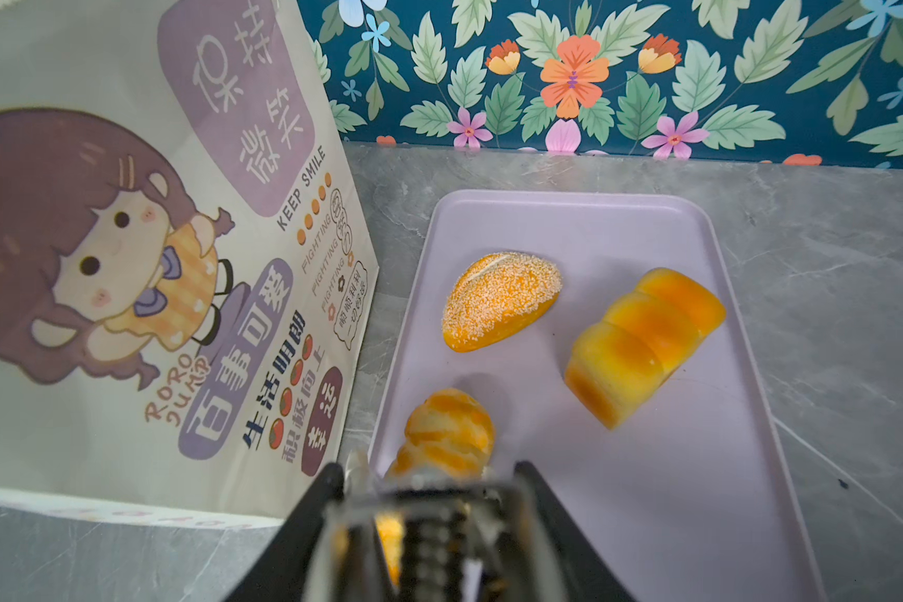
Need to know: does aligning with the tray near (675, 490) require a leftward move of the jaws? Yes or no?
No.

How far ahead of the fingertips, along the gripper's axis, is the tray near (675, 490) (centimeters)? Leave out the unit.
8.2

